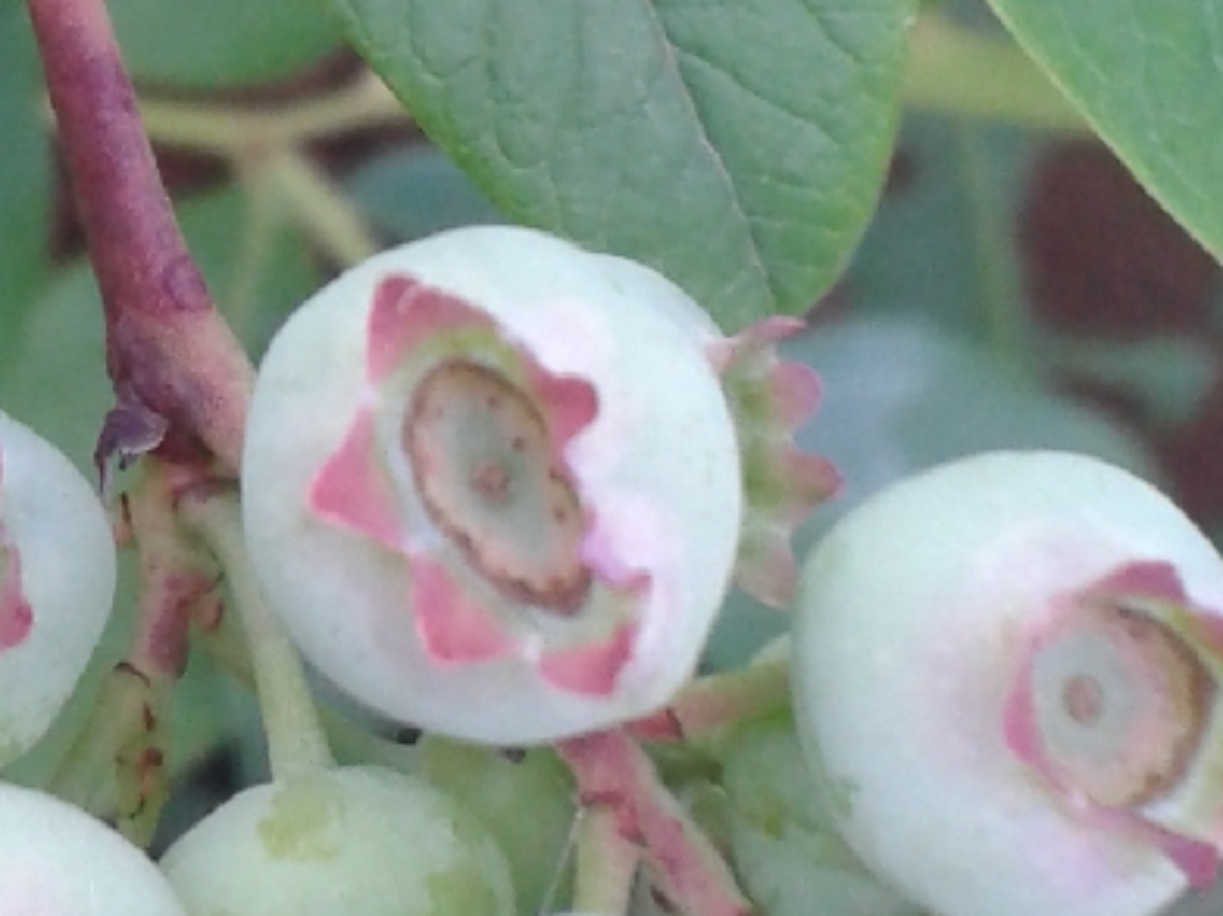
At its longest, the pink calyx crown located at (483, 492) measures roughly 11 millimeters.
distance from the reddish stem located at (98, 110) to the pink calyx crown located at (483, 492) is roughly 18 millimeters
